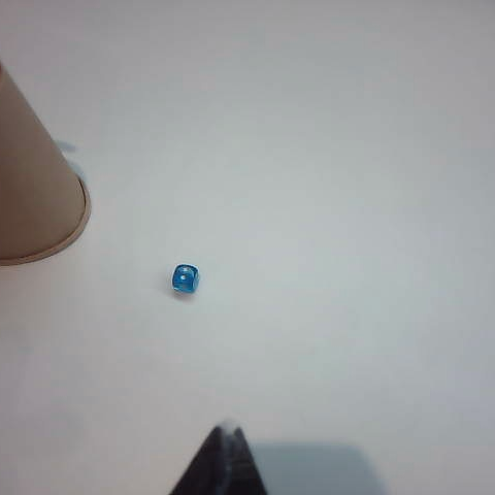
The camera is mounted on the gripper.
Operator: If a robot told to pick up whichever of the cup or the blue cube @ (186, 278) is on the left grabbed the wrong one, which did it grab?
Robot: the blue cube
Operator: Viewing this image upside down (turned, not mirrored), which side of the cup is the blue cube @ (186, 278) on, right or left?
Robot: left
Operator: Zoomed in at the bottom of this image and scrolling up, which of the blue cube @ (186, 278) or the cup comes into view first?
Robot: the blue cube
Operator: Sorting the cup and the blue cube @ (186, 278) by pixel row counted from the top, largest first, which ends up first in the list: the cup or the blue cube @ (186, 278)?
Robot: the blue cube
